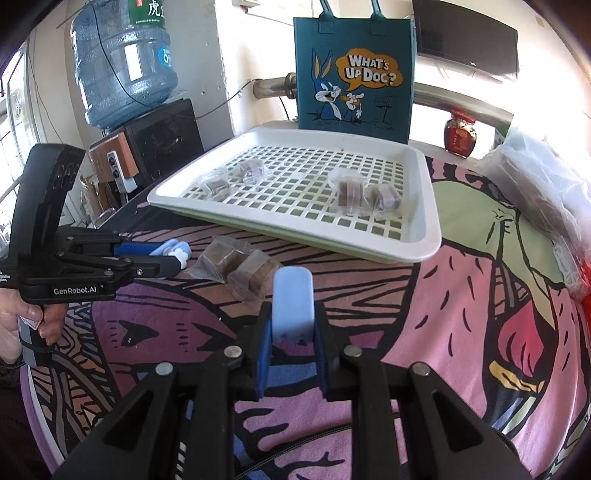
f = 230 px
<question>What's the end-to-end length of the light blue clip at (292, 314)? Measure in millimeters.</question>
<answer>Estimated 39 millimeters.</answer>
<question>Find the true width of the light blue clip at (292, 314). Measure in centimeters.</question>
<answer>Somewhere near 2.0 centimeters.</answer>
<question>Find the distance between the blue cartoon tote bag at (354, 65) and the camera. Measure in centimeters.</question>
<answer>About 34.6 centimeters from the camera.</answer>
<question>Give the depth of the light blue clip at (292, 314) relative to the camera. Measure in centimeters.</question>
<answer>Close to 10.5 centimeters.</answer>
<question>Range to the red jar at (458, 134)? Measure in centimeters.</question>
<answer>Around 34.8 centimeters.</answer>
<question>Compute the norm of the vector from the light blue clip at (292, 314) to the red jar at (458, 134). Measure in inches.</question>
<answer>That's roughly 20.5 inches.</answer>
